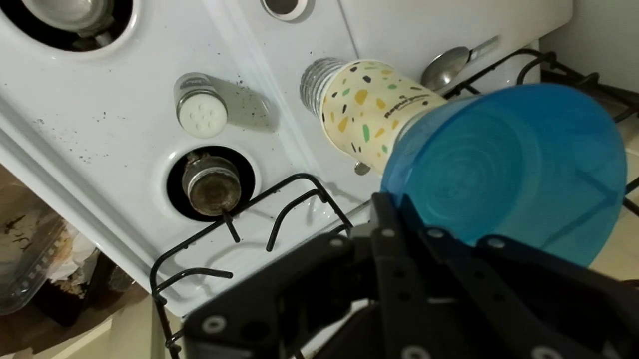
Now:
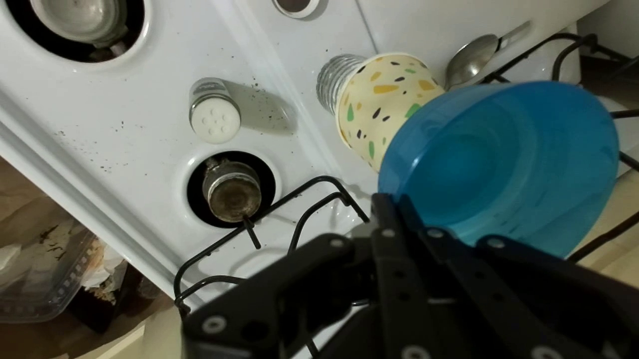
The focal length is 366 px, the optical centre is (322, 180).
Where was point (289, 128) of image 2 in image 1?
[271, 125]
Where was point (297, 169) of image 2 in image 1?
[277, 165]
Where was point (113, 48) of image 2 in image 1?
[98, 38]
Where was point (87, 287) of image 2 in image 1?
[53, 279]
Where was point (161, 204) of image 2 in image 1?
[140, 196]
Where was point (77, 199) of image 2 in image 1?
[54, 188]
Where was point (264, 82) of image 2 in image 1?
[249, 79]
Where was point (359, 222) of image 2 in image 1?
[335, 219]
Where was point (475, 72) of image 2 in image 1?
[447, 80]
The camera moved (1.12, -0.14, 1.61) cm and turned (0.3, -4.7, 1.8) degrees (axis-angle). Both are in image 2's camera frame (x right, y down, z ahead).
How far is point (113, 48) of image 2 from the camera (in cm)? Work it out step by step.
Match in image 1: (98, 38)
Lens distortion: small
Without the rotation = (98, 38) rotated by (-0.3, 4.7, -1.8) degrees = (134, 53)
Disparity in x = 134 - 113 = 21 px
Pixels from centre = 134 - 322 = -188 px
Depth = (focal length * move right - pixels from centre * move ahead) / disparity = (366 * 1.12 - (-188) * 1.61) / 21 = (409.92 - (-302.68)) / 21 = 712.6 / 21 = 33.9 cm
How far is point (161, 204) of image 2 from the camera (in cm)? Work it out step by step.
Match in image 1: (140, 196)
Lens distortion: small
Without the rotation = (140, 196) rotated by (-0.3, 4.7, -1.8) degrees = (177, 202)
Disparity in x = 177 - 161 = 16 px
Pixels from centre = 177 - 322 = -145 px
Depth = (focal length * move right - pixels from centre * move ahead) / disparity = (366 * 1.12 - (-145) * 1.61) / 16 = (409.92 - (-233.45)) / 16 = 643.37 / 16 = 40.2 cm
